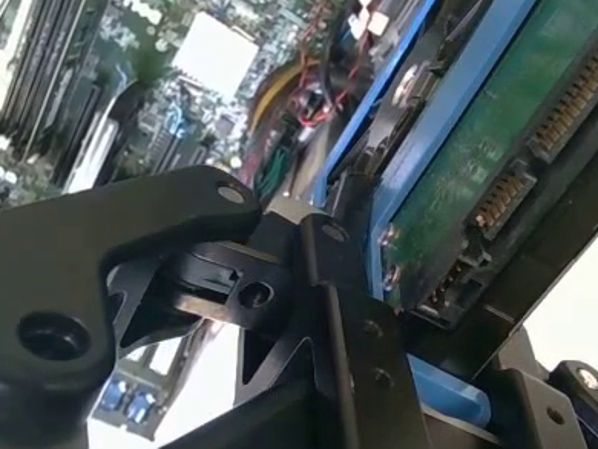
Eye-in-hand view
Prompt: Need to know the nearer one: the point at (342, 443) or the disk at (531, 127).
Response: the point at (342, 443)

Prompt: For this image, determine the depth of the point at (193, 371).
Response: ~40.1 cm

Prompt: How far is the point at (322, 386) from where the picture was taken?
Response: ~8.3 cm

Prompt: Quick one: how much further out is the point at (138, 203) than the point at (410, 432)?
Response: ~2.3 cm

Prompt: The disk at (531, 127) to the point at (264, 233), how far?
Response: ~5.2 cm

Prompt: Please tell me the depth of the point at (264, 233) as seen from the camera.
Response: ~11.8 cm

